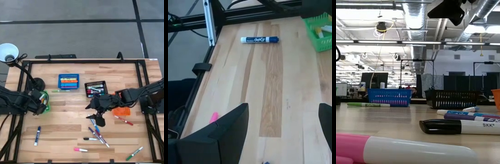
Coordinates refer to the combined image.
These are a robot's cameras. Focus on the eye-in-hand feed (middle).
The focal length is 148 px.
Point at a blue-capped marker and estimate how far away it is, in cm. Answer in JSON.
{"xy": [259, 39], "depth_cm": 44.8}
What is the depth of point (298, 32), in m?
0.456
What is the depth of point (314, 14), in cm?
30.9
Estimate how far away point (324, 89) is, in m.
0.333
